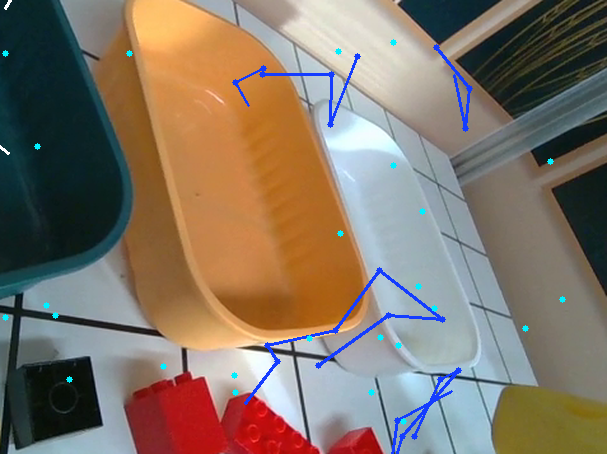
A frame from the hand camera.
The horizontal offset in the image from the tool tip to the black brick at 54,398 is 7.9 centimetres left.
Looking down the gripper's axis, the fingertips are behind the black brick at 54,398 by 8.9 centimetres.
